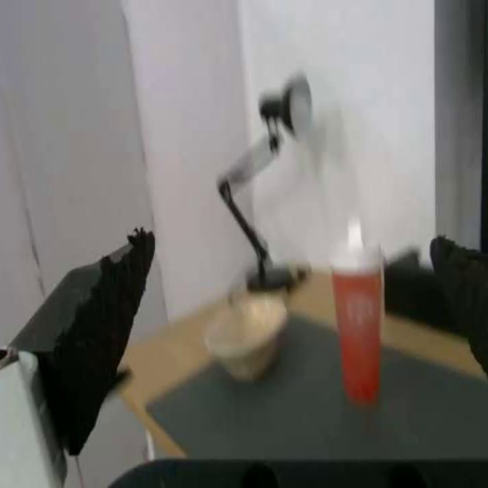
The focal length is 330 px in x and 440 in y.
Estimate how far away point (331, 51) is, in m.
0.97
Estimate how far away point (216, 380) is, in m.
0.62
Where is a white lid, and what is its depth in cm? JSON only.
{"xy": [352, 256], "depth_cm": 48.5}
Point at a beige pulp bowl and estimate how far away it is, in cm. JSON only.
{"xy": [242, 334], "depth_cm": 69.9}
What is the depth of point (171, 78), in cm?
116.1
